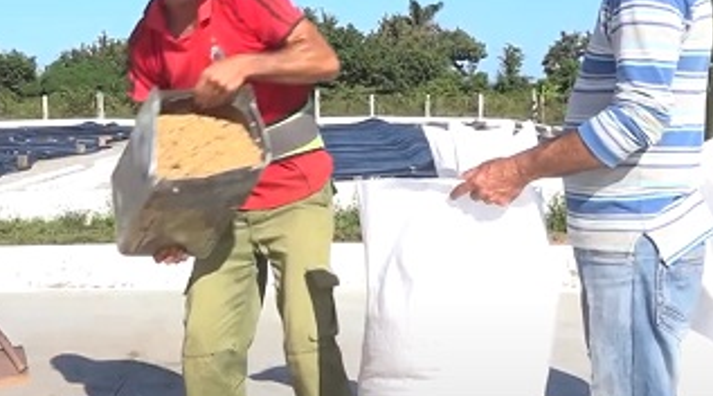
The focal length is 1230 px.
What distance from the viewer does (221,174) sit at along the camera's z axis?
2893 mm

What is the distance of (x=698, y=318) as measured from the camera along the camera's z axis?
10.3 ft

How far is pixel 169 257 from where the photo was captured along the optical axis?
10.6 feet

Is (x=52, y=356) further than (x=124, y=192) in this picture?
Yes

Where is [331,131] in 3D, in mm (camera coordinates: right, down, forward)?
(-407, -1089, 20123)

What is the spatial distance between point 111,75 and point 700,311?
34.4 m

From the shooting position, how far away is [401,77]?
3917 cm

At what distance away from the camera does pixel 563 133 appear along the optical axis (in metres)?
2.58

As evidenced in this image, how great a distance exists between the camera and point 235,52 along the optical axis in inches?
126

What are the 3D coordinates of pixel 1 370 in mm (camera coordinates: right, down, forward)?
(-1459, 706, 5039)

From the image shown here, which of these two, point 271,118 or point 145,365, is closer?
point 271,118

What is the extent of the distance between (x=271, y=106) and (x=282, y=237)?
35 centimetres

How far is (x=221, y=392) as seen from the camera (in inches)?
133

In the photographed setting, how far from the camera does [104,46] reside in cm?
4440

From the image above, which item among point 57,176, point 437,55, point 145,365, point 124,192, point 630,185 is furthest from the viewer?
point 437,55

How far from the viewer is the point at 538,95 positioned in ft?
107

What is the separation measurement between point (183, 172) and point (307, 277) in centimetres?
56

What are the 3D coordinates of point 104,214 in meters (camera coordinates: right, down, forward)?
(-1.94, 0.13, 9.46)

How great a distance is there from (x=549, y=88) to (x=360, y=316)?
95.3 feet

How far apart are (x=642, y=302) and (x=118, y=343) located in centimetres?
360

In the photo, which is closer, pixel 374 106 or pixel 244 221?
pixel 244 221

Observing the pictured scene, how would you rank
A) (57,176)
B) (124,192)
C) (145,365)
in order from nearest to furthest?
1. (124,192)
2. (145,365)
3. (57,176)

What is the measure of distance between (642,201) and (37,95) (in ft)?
116
